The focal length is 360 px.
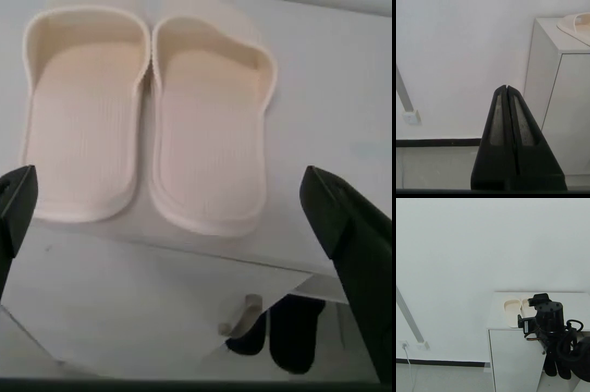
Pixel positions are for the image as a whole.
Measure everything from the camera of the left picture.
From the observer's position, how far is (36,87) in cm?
29.3

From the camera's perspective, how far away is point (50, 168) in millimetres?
241

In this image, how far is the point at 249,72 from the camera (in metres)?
0.348

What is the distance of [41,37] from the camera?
320 mm

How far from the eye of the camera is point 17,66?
30.4cm

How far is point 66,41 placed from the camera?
33.7 cm
